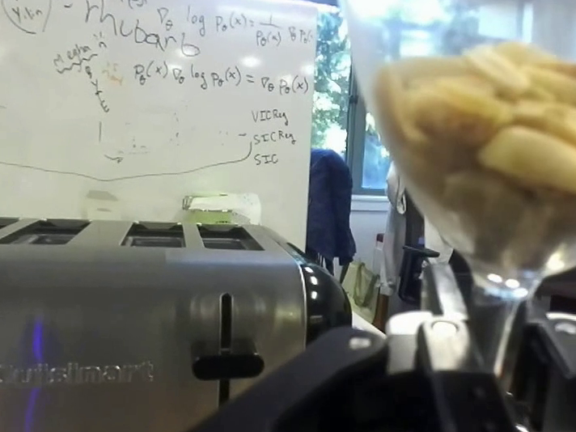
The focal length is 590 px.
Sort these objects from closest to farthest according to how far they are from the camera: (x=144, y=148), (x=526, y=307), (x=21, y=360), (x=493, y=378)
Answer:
1. (x=493, y=378)
2. (x=526, y=307)
3. (x=21, y=360)
4. (x=144, y=148)

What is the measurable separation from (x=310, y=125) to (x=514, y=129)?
102.1 centimetres

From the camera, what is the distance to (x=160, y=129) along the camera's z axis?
108.2cm

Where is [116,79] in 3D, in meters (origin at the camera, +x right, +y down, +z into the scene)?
(-0.287, -0.231, 1.067)

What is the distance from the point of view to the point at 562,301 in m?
1.68

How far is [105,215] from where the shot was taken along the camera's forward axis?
1080 mm

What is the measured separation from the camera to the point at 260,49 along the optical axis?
3.587ft

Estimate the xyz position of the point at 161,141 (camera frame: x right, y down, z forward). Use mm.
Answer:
(-217, -129, 1083)

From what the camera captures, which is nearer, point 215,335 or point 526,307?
point 526,307

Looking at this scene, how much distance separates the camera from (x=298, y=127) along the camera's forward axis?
3.661 ft

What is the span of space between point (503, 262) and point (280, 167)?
100.0cm

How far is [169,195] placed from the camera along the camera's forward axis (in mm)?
1091

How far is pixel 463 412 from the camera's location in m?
0.09

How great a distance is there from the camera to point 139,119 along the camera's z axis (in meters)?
1.08

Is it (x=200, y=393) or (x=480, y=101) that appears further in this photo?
(x=200, y=393)

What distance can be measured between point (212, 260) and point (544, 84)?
0.24 m

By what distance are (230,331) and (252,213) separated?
802 millimetres

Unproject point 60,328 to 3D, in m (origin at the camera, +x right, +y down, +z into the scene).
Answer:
(-0.105, 0.052, 0.293)

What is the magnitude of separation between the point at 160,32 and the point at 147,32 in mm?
21

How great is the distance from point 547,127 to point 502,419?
5.5 cm

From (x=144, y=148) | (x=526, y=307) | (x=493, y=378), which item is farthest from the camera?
(x=144, y=148)

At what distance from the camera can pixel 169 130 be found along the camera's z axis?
108.4cm

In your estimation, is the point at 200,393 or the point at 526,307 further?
the point at 200,393
